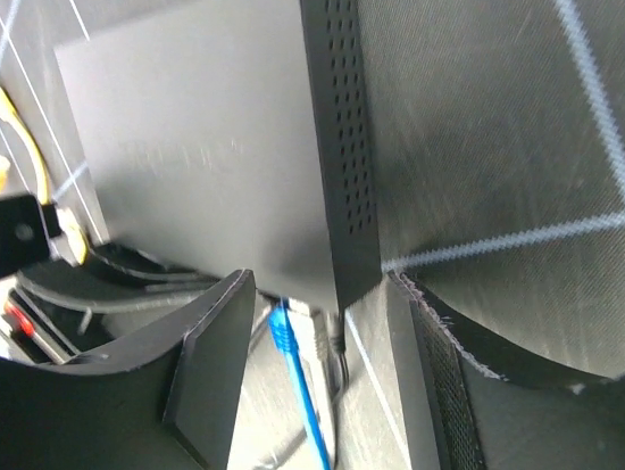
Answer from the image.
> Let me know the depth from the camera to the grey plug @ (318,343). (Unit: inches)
6.5
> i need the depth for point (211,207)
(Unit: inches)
6.7
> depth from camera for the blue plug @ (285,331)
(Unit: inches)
6.7
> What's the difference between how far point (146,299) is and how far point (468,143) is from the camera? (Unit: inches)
2.5
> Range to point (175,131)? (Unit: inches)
6.7
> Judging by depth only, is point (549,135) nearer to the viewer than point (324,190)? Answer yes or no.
yes
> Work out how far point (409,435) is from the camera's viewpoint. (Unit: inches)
4.5
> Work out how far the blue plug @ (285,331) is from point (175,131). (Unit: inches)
3.4
